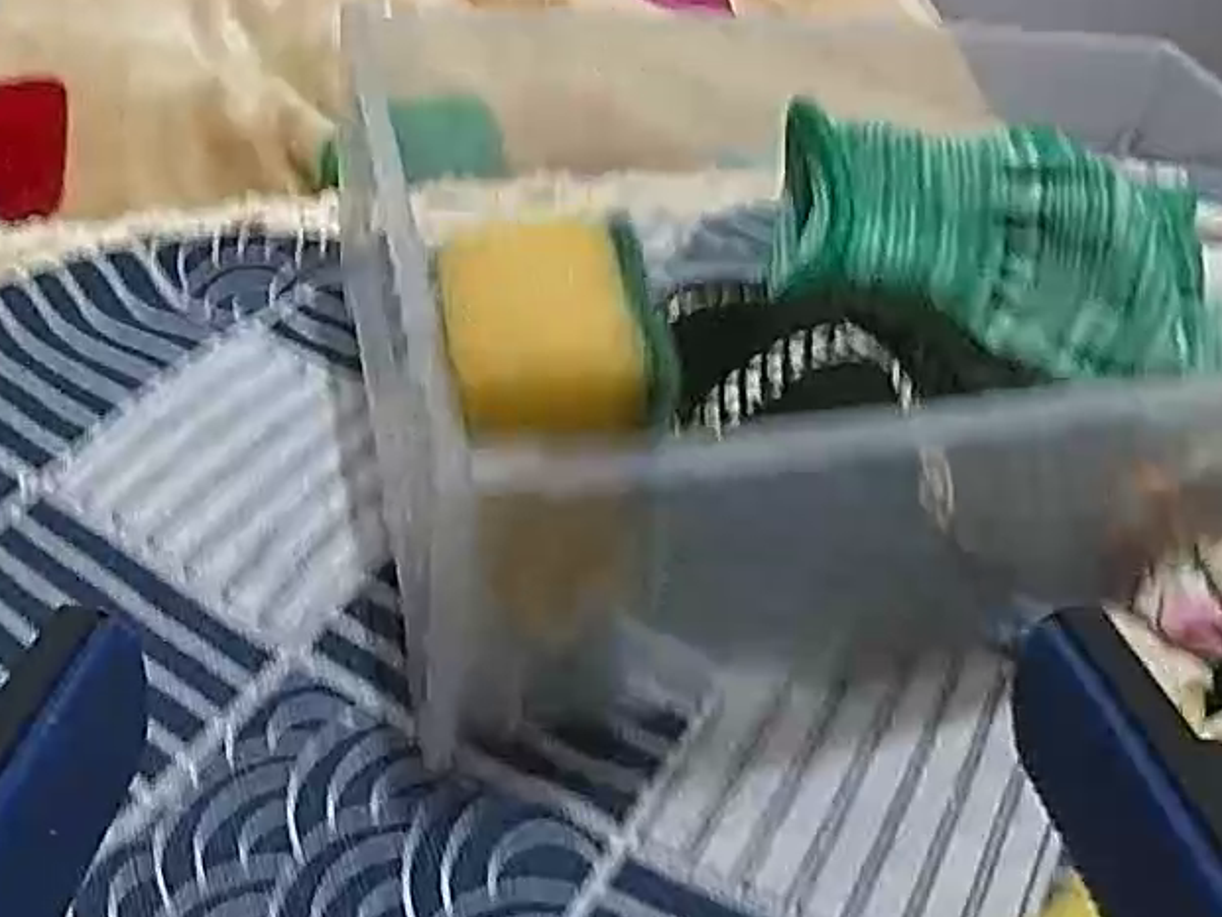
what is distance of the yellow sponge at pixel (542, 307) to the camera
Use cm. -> About 17 cm
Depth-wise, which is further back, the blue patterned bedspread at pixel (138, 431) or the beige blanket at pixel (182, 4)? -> The beige blanket
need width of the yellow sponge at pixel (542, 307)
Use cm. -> About 3 cm
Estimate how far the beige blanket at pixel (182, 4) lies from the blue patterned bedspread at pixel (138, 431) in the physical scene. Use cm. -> About 46 cm
